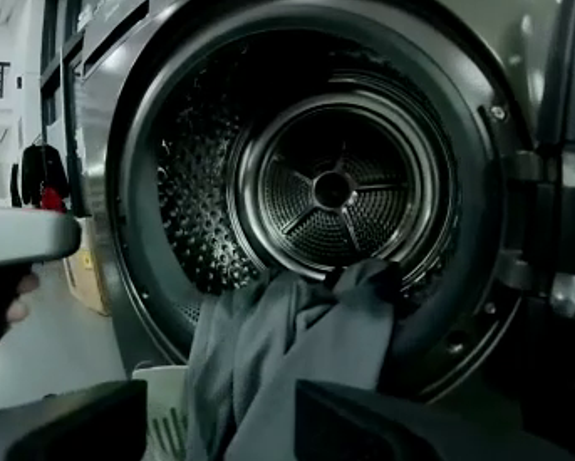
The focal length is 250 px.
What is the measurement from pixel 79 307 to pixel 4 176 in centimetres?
428.7

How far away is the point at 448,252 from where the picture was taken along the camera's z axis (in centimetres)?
55.6

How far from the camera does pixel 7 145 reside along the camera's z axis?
8.549 ft

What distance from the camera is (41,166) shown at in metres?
1.955

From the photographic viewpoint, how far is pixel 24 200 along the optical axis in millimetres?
1812

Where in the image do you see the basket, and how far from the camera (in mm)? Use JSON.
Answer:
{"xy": [166, 418], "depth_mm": 248}

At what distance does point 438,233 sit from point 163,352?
1.988 ft

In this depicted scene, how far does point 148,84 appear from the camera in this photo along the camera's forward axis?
25.8 cm

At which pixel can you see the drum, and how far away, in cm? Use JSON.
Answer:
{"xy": [329, 190], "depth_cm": 67.8}

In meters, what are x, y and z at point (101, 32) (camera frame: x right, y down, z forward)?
(-0.255, -0.316, 0.267)

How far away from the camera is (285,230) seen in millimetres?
737

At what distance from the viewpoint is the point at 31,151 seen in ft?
6.053

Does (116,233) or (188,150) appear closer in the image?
(116,233)

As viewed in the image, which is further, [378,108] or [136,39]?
[378,108]

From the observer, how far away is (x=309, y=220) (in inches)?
27.85

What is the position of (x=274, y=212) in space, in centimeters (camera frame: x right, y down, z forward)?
(-3.8, -5.4, 74.1)

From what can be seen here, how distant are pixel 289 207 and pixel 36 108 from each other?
439.5cm

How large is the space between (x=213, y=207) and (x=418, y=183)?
0.514 meters
